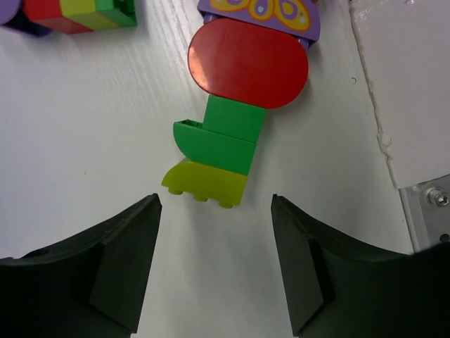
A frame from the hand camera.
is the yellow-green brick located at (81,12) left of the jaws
yes
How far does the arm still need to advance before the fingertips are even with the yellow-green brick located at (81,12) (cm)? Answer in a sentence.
Measured along the approach axis, the fingertips are short of the yellow-green brick located at (81,12) by 7.2 cm.
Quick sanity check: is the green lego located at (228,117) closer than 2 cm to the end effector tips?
no
